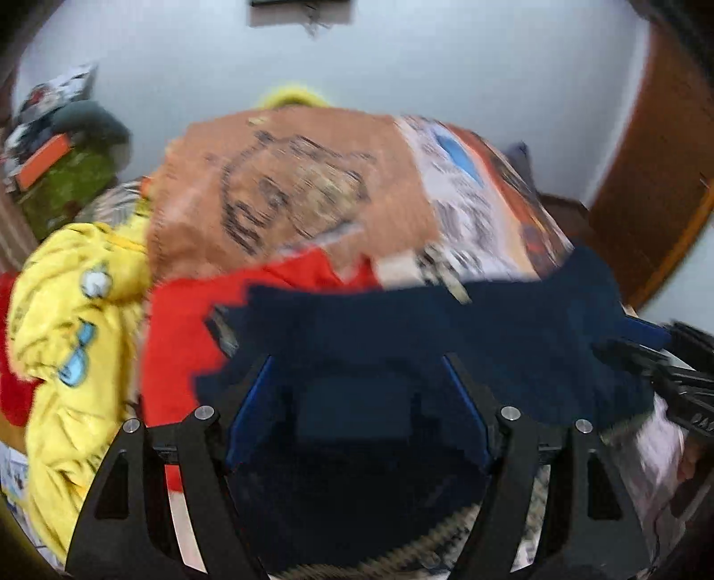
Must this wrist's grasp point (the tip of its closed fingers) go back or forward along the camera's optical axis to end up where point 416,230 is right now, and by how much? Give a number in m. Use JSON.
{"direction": "forward", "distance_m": 0.180}

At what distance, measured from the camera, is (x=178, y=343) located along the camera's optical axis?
205 mm

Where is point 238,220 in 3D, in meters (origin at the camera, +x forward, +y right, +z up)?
(0.298, -0.140, 0.082)

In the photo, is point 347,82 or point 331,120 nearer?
point 331,120

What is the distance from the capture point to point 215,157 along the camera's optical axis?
27.8 cm

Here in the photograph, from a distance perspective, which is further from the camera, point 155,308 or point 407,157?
point 407,157

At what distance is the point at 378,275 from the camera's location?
0.963 ft

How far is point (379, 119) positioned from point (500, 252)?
1.073 feet

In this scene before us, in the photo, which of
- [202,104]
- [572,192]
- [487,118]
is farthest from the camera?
[572,192]

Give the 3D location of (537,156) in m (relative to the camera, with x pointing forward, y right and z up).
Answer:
(1.145, 1.002, 0.737)

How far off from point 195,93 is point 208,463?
3.848 feet

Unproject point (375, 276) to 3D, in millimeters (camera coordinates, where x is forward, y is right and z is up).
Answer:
(273, 19, 13)

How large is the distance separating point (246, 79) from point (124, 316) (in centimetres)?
95.2

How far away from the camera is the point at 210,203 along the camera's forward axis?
0.277 meters

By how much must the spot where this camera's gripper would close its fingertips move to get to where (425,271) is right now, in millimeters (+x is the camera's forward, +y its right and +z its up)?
(150, 73, 53)

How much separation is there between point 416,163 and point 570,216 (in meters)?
1.682

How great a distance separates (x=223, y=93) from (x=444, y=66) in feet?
2.828

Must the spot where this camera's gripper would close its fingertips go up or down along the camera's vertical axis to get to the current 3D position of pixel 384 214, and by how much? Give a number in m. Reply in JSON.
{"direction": "up", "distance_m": 0.128}

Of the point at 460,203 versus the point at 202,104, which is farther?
the point at 202,104

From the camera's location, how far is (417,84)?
84.5cm

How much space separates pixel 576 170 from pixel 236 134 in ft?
6.301

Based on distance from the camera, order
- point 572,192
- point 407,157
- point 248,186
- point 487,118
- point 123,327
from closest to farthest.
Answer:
point 123,327
point 248,186
point 407,157
point 487,118
point 572,192

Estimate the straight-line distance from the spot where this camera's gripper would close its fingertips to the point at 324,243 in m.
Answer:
0.224

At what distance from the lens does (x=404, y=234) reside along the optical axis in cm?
31.2

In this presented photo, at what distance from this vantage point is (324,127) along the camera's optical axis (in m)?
0.385

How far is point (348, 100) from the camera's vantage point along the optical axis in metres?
0.881

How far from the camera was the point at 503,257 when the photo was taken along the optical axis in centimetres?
33.4
